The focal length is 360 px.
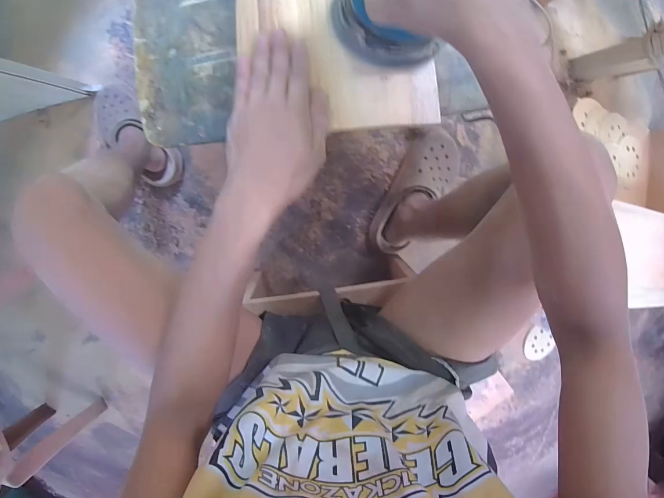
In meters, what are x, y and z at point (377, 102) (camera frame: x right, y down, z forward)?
(0.043, -0.142, 0.325)

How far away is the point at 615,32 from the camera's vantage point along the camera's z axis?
0.645 m

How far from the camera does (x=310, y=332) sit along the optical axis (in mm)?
481

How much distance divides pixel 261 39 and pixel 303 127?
10.7 cm

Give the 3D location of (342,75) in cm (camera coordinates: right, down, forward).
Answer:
(0.9, -16.7, 31.5)

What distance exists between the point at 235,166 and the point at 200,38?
0.567ft

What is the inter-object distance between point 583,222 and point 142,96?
0.426m

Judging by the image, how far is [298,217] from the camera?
0.726 meters

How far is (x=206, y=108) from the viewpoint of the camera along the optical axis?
344mm

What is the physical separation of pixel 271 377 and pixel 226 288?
0.346 ft

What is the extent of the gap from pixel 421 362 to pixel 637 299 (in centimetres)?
52.0

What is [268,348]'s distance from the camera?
17.33 inches

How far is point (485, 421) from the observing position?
0.867 meters

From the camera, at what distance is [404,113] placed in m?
0.328

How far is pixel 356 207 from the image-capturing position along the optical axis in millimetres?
726

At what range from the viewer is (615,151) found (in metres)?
0.566

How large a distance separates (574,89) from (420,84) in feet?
2.156

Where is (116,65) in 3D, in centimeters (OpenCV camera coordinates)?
(-48.2, -39.8, 61.1)
